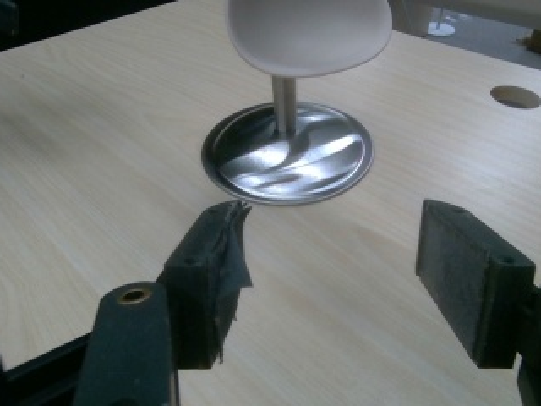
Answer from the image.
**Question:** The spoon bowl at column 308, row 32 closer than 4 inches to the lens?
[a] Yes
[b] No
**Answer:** [b] No

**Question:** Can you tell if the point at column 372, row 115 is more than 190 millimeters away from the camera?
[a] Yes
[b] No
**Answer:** [a] Yes

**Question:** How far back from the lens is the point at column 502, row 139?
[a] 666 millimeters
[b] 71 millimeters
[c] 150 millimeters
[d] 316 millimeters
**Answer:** [d] 316 millimeters

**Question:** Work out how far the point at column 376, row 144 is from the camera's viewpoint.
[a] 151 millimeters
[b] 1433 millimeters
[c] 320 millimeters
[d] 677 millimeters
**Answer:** [c] 320 millimeters

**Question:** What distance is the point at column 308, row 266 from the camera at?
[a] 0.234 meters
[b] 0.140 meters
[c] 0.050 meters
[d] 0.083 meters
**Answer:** [a] 0.234 meters

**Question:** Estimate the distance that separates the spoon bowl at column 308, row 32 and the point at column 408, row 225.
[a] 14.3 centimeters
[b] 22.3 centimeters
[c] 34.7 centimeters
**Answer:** [a] 14.3 centimeters

